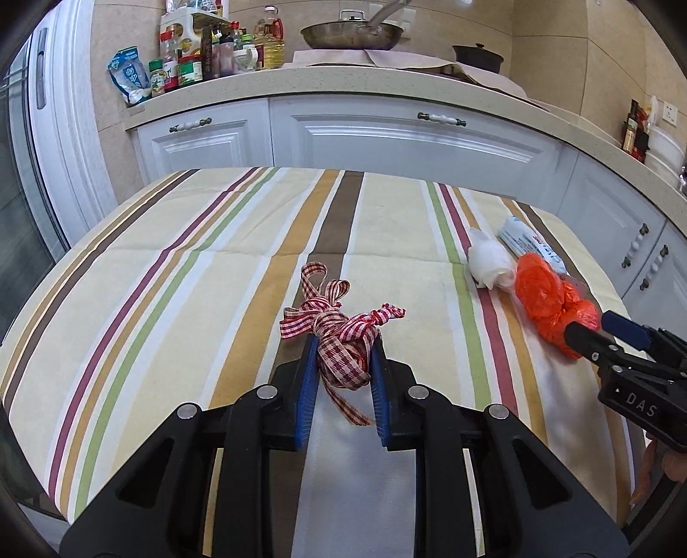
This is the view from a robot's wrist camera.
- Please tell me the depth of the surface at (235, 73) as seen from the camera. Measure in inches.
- Somewhere near 19.9 inches.
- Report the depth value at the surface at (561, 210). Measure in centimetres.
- The camera is 56.6 centimetres from the surface at (561, 210).
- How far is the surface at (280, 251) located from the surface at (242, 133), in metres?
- Best guess: 0.457 metres.
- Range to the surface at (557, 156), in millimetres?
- Roughly 525 millimetres from the viewpoint.
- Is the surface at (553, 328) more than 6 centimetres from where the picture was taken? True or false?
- true
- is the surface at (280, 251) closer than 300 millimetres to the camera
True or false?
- true
